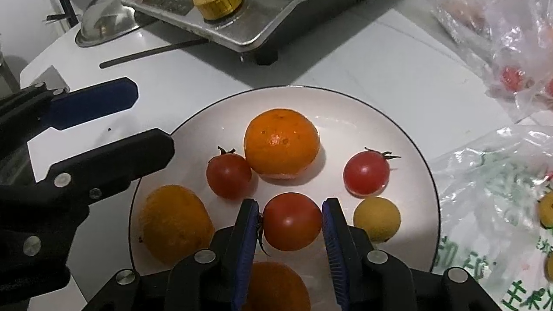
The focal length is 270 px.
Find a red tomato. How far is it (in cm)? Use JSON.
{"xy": [292, 227], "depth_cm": 11.1}
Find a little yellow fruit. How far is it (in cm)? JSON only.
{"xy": [377, 219], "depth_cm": 12.8}
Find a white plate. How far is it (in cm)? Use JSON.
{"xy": [337, 129], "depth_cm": 18.2}
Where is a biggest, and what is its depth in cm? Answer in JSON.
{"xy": [281, 143], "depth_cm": 14.6}
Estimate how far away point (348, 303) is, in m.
0.064
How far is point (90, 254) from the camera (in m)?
0.146
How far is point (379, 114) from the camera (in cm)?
16.8
